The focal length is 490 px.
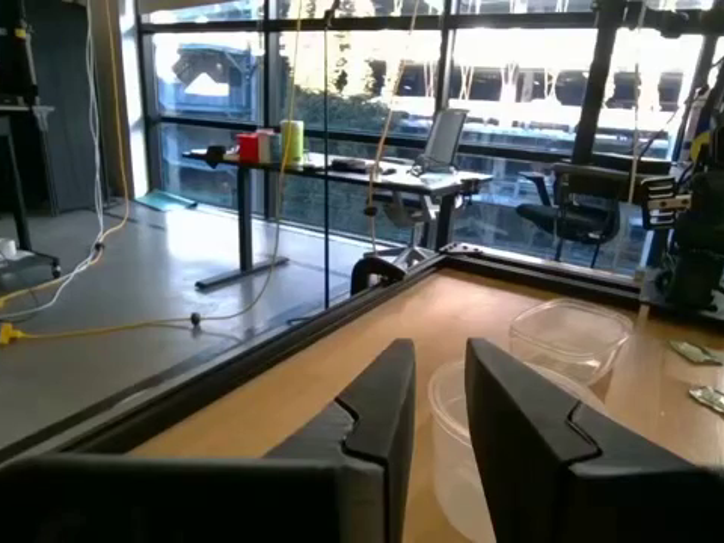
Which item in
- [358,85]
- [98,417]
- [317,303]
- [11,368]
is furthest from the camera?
[358,85]

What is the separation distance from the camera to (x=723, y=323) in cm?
60.9

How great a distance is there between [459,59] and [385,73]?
0.527 metres

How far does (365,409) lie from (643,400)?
0.480 metres

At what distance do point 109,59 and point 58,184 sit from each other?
115.4cm

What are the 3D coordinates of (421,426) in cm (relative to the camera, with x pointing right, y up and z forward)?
(4.9, -12.8, 40.0)

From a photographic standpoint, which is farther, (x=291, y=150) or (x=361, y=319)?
(x=291, y=150)

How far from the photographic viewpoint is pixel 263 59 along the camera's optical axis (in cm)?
394.4

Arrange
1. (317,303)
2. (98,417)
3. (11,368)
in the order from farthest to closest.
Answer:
1. (317,303)
2. (11,368)
3. (98,417)

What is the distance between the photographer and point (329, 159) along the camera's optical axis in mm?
2505

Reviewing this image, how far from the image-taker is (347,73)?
3.557 metres

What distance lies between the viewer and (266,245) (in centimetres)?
363.3

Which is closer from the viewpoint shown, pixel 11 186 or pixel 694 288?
pixel 694 288

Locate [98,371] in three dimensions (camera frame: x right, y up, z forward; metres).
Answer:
(-1.090, -0.417, 2.050)

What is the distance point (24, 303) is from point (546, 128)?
10.424 ft

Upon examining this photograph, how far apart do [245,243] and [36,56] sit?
7.075 feet

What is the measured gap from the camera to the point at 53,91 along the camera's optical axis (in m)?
3.799

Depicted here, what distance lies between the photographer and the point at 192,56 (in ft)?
14.056

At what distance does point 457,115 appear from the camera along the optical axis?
2959mm

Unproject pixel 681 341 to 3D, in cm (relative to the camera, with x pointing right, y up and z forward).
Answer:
(39.4, -8.7, 58.2)

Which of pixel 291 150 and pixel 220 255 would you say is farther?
pixel 220 255

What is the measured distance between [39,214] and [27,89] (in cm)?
171.6

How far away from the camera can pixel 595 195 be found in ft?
3.832
